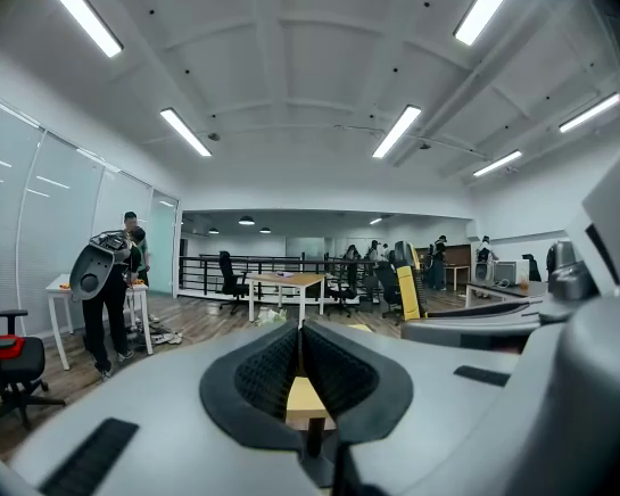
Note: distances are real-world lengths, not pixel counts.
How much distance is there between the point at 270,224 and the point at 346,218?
2380 mm

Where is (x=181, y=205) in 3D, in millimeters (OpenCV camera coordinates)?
(-3009, -983, 3364)

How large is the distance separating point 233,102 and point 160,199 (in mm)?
2376

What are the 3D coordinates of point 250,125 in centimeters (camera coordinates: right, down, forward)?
(-113.9, -240.6, 281.1)

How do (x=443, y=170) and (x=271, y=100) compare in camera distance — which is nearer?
(x=271, y=100)

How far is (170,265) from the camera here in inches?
125.91

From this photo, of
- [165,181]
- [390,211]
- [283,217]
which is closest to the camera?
[165,181]

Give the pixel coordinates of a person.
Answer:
(107, 291)

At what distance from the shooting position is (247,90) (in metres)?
2.02

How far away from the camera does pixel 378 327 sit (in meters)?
2.44

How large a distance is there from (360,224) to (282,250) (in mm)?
2549

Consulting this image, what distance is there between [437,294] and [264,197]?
5170mm

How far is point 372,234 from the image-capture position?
210.23 inches

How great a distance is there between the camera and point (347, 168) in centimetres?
374.5

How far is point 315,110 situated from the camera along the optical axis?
2.56 m

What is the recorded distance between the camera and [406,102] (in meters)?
2.17

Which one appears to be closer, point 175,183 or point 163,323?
point 163,323

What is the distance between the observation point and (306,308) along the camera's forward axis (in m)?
3.35
